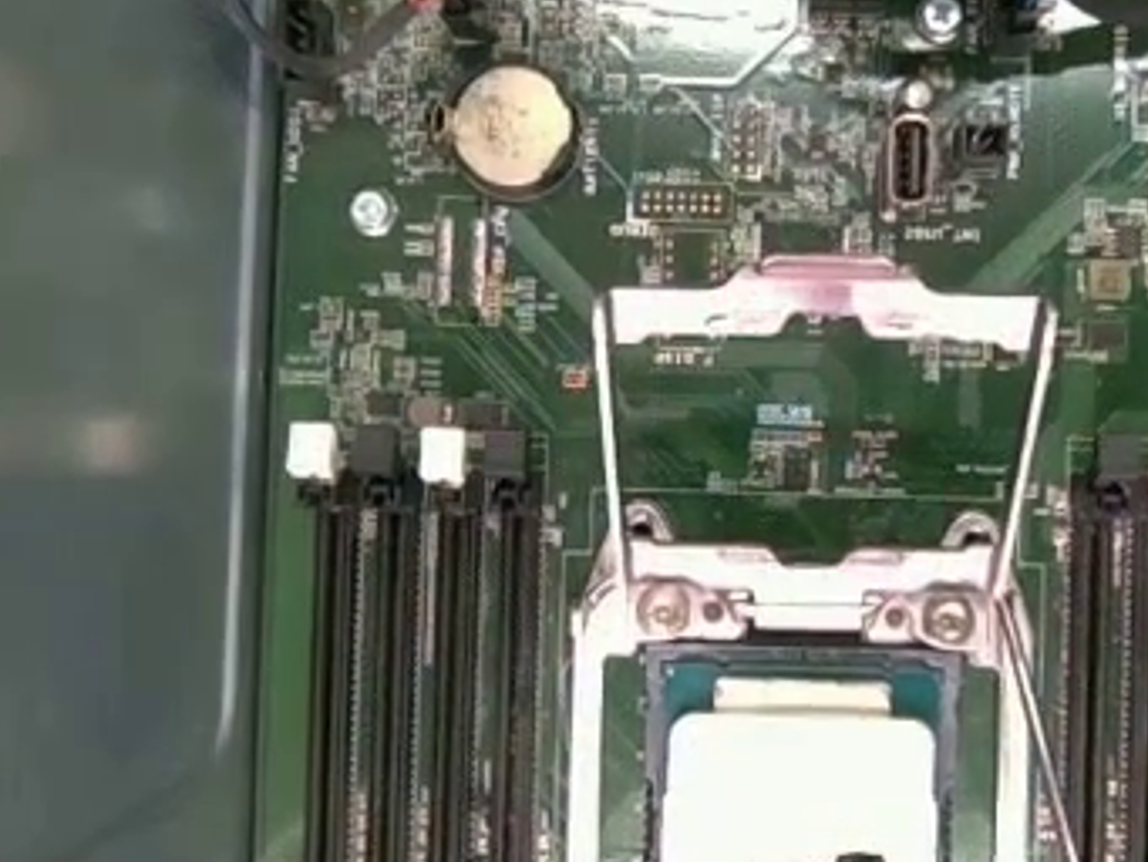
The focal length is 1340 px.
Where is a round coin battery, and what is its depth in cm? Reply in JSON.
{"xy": [516, 133], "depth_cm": 21.9}
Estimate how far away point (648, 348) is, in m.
0.22
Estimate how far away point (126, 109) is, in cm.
17.6
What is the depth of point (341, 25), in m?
0.23
